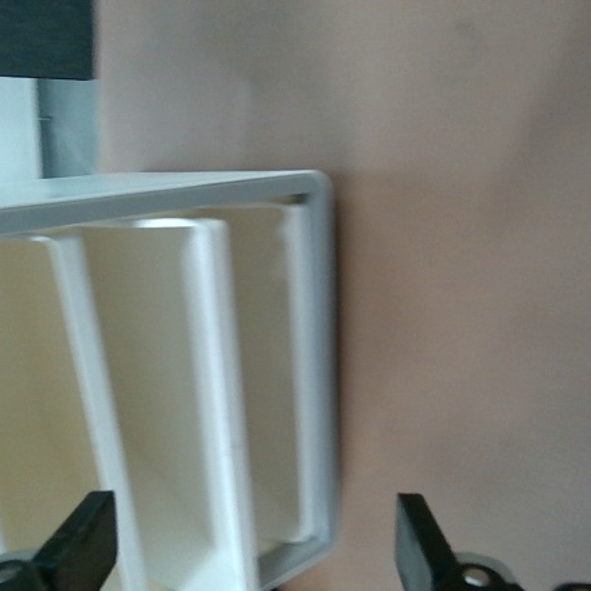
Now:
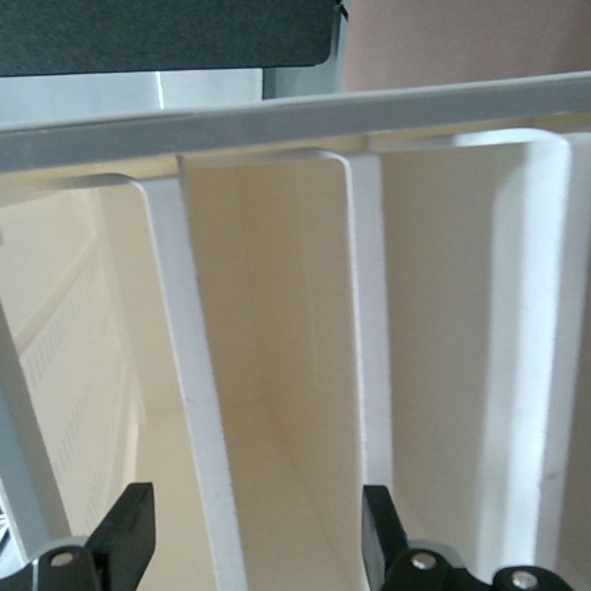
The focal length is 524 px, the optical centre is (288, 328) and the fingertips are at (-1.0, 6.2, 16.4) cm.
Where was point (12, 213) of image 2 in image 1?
out of view
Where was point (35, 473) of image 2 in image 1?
out of view
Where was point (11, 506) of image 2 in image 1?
out of view
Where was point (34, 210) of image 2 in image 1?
out of view
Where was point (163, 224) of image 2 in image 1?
out of view
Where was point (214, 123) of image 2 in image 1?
out of view
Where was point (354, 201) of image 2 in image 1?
[66, 269]
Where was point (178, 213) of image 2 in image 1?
out of view
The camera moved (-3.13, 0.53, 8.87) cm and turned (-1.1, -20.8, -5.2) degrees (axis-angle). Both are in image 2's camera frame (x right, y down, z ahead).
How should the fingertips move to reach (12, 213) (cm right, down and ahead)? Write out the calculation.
Match in image 1: out of view, so can't triangulate
Depth by eye ≈ 19.1 cm
Right of the camera ≈ -10.2 cm
Down from the camera ≈ -4.3 cm
From the fingertips = (right, down, depth) − fingertips = (-10.2, -4.3, 19.1) − (-1.0, 6.2, 16.4) = (-9.2, -10.5, 2.7) cm
Would the fingertips close on that exact spot? no
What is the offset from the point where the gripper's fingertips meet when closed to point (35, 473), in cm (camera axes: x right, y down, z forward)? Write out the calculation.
Match in image 1: out of view, so can't triangulate
Depth by eye ≈ 17.5 cm
Right of the camera = (x − centre x) × depth / focal length = (35 − 288) × 17.5 / 524 = -8.4 cm
Down from the camera = (y − centre y) × depth / focal length = (473 − 328) × 17.5 / 524 = 4.8 cm
From the fingertips = (right, down, depth) − fingertips = (-8.4, 4.8, 17.5) − (-1.0, 6.2, 16.4) = (-7.4, -1.4, 1.1) cm
Would the fingertips close on that exact spot? no
